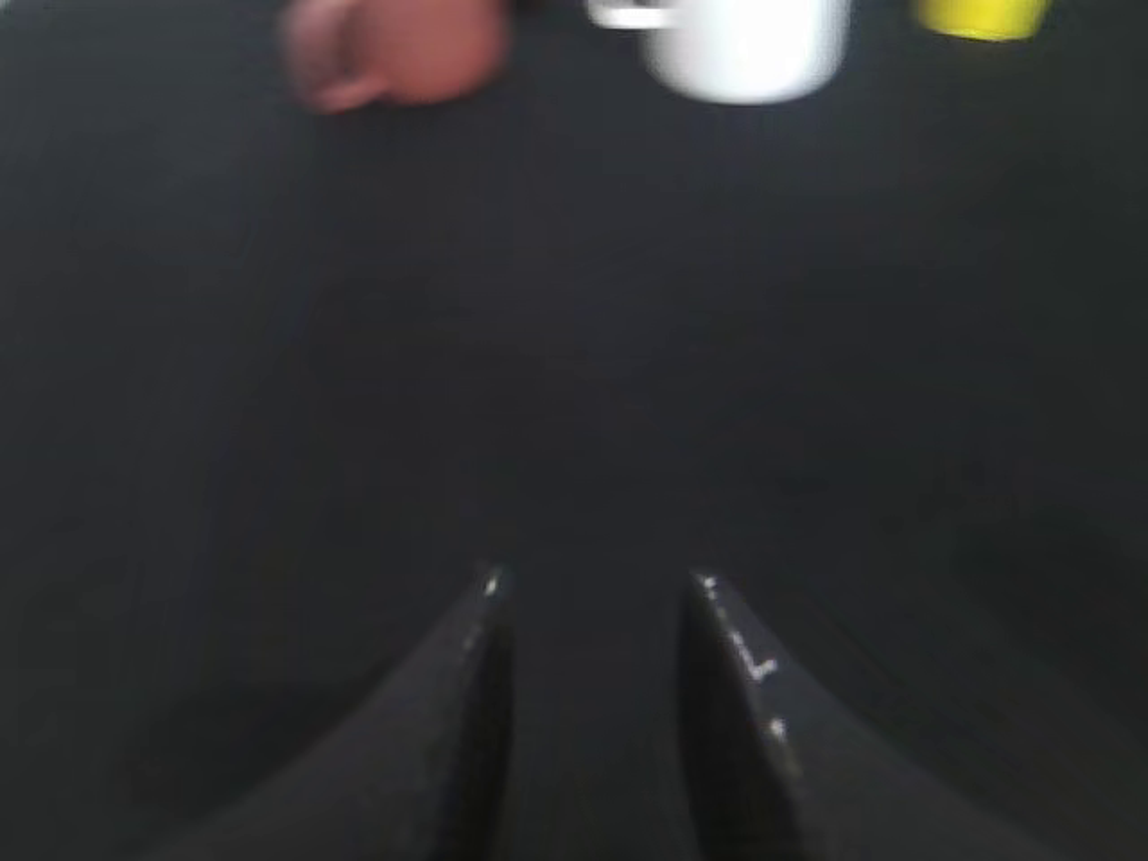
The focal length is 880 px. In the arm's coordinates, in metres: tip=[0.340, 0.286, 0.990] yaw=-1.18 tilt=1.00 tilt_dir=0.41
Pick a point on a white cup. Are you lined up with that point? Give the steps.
White cup: pixel (736, 52)
Going straight down, the gripper lands at: (592, 850)
Error right in the picture: about 0.065 m
Error up in the picture: about 0.319 m
Picture right, in the arm's axes = (cos(yaw), sin(yaw)) = (cos(-1.18), sin(-1.18)) = (0.381, -0.925)
Picture up, in the arm's axes = (-sin(yaw), cos(yaw)) = (0.925, 0.381)
Move = error right * picture right + error up * picture up = 0.065 * (0.381, -0.925) + 0.319 * (0.925, 0.381) = (0.320, 0.061) m
New position = tip + move = (0.340, 0.286) + (0.320, 0.061) = (0.660, 0.347) m
Distance to move = sqrt(0.320^2 + 0.061^2) = 0.326 m
Lined up (within 0.02 m)? 0.326 >= 0.02, so no
